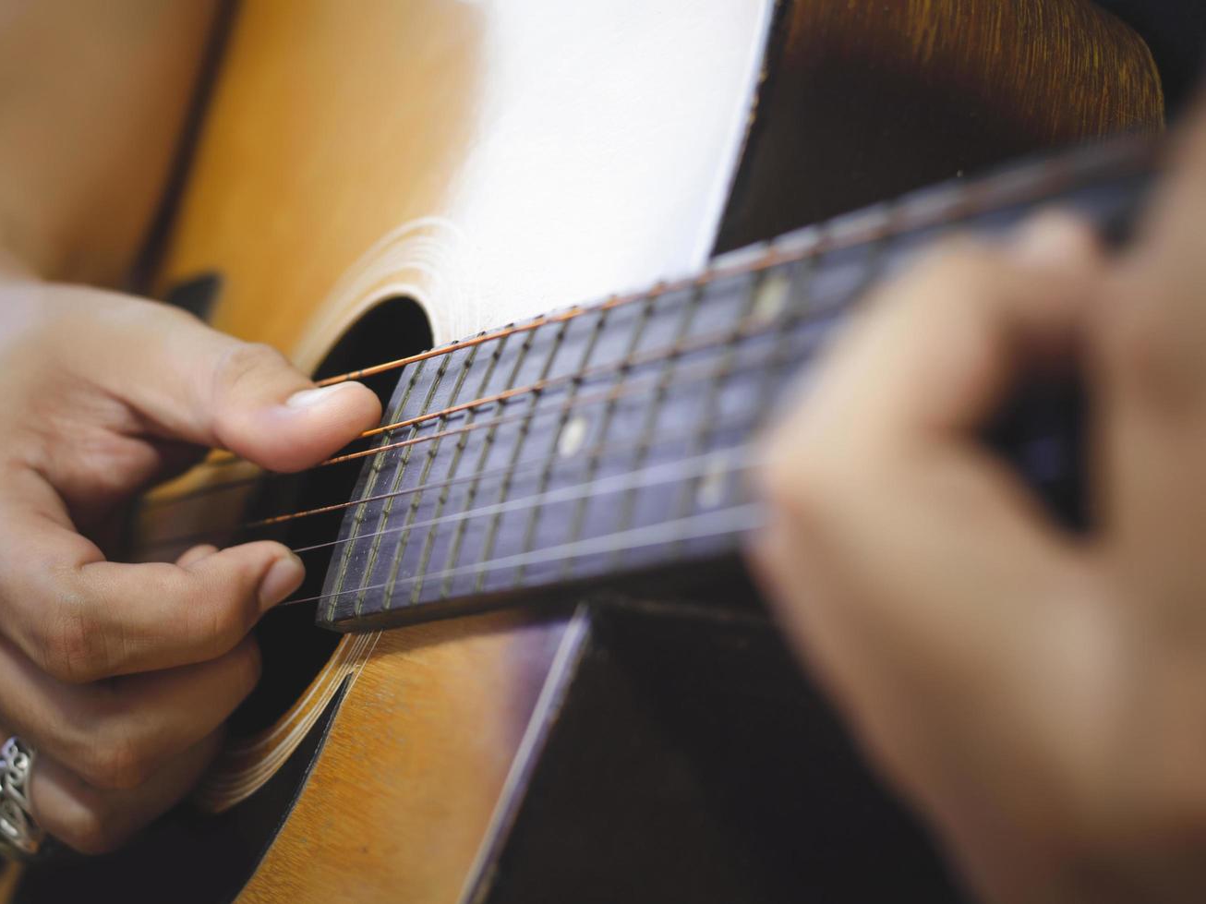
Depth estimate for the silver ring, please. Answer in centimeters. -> 22.0 centimeters
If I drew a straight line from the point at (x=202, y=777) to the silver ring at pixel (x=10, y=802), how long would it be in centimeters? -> 3.5 centimeters
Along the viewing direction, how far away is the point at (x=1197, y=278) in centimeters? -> 9.4 centimeters
